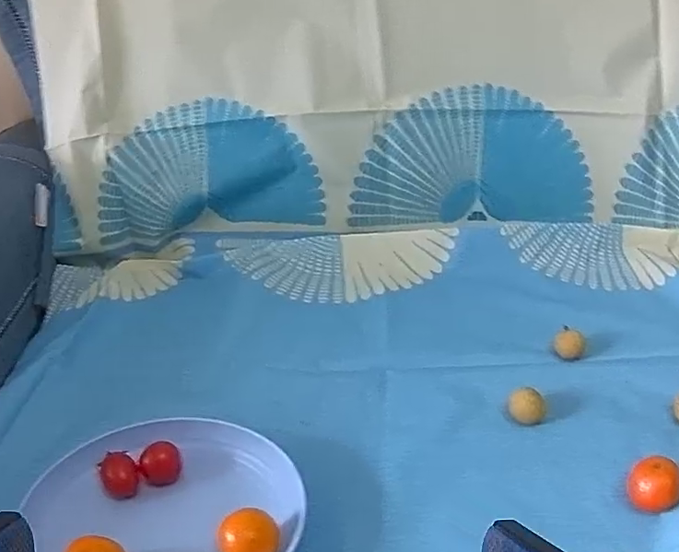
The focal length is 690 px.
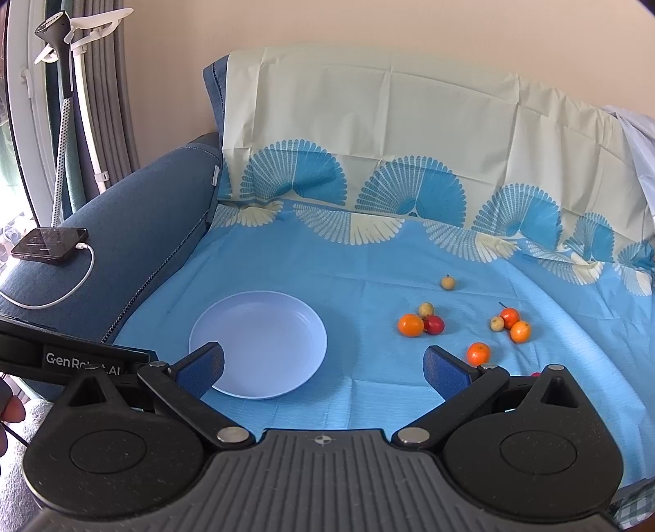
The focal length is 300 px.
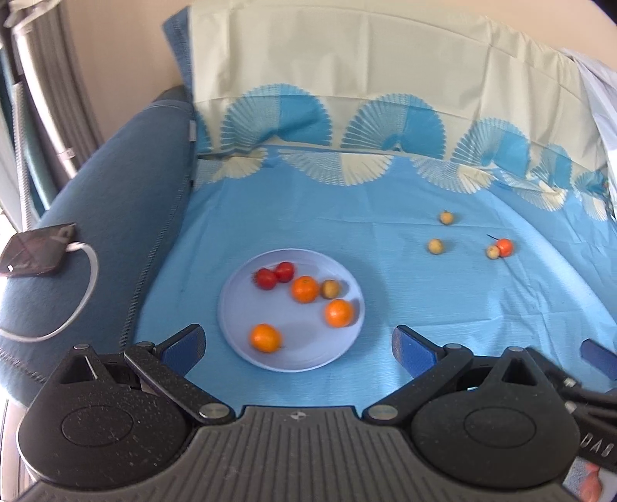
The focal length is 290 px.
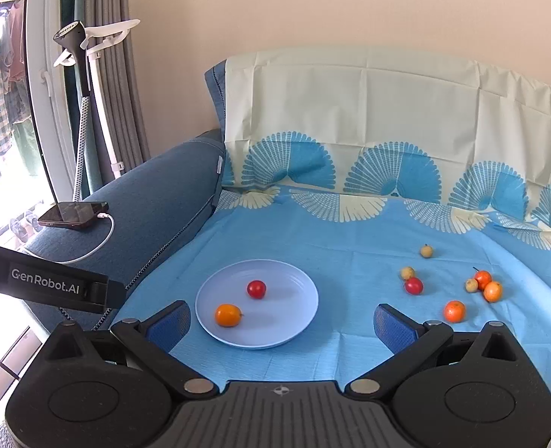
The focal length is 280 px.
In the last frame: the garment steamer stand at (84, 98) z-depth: 67.0 centimetres
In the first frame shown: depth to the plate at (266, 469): 45.6 centimetres
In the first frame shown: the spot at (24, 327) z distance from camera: 67.4 centimetres
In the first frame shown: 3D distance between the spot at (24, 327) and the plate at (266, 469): 36.6 centimetres
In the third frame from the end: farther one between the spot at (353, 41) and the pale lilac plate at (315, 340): the spot at (353, 41)
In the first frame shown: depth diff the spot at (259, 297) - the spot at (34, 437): 17.5 centimetres
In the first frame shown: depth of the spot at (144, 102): 72.8 centimetres
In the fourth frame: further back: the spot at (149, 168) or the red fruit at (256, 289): the spot at (149, 168)
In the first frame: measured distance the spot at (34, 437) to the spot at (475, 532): 35.2 centimetres
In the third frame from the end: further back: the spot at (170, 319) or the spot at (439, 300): the spot at (439, 300)
